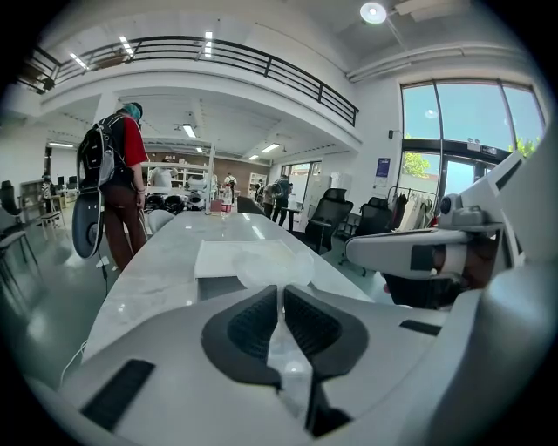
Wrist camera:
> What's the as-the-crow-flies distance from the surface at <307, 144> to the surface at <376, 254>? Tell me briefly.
Close to 467 centimeters.
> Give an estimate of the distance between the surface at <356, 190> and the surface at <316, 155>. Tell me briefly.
Just about 202 centimeters.
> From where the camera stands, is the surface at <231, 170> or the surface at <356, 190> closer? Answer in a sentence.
The surface at <356, 190> is the nearer one.
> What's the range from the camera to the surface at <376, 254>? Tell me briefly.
Somewhere near 9 centimeters.
